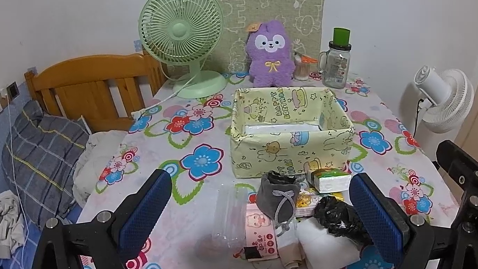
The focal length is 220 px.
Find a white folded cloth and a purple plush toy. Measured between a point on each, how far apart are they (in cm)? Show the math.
White folded cloth: pixel (327, 254), depth ≈ 22.1 cm
Purple plush toy: pixel (271, 55), depth ≈ 62.8 cm
Gap in the image plane ≈ 34.8 cm
Depth gap = 62.8 - 22.1 = 40.7 cm
Total distance = √(gap in the image plane² + depth gap²) = √(34.8² + 40.7²) = 53.5 cm
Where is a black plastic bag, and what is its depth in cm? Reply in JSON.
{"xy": [339, 220], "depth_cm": 23.5}
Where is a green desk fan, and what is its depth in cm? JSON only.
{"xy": [184, 39], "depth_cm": 48.3}
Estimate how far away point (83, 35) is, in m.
0.64
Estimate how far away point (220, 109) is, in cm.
56.3
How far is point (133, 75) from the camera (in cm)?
71.9
